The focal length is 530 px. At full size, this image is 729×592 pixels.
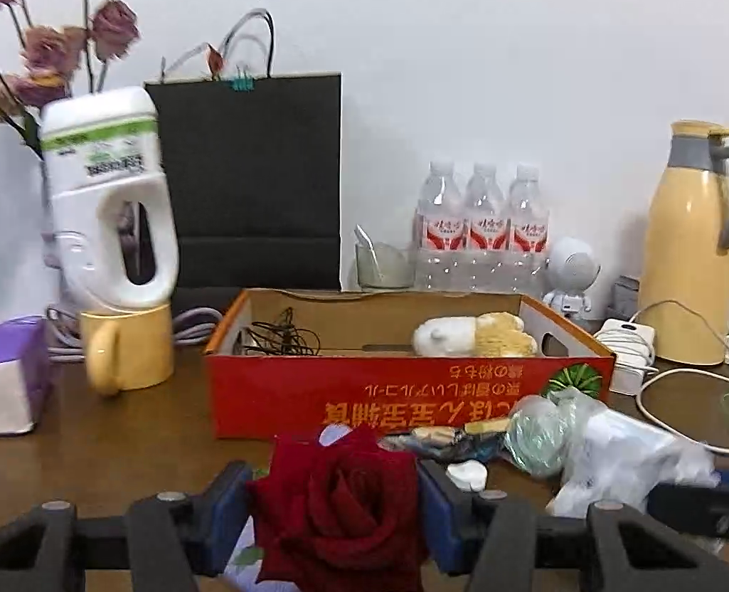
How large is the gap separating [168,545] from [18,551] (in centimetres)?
3.0

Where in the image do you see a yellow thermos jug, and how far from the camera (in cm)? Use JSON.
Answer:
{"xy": [693, 242], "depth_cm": 56.4}

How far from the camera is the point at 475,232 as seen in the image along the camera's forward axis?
0.703 meters

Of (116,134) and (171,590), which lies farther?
(116,134)

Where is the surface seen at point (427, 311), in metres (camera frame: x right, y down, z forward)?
(0.072, 0.017, 0.604)

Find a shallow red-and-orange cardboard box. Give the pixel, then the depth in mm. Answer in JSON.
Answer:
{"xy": [408, 392], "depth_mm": 387}

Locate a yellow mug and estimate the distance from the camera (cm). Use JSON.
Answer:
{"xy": [126, 346], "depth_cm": 45.7}

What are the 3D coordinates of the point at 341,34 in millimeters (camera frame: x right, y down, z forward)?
(-28, -365, 676)

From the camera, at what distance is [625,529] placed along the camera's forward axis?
8.3 centimetres

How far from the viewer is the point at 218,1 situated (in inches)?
25.52

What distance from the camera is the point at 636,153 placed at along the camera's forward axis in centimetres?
74.3

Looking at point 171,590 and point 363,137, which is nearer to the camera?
point 171,590

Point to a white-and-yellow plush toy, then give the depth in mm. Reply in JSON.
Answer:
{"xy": [475, 334], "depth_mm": 538}

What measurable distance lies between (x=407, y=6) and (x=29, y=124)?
53.0 centimetres

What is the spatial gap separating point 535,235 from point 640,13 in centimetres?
43.2

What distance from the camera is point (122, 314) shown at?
45.9 cm

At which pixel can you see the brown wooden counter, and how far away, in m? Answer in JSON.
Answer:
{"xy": [88, 471], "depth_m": 0.327}

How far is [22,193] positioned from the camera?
2.244 ft

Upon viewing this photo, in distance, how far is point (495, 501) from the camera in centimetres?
10.0

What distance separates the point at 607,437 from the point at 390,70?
1.896ft

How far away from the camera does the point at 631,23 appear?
68.8 cm

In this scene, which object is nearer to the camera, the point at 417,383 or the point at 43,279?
the point at 417,383
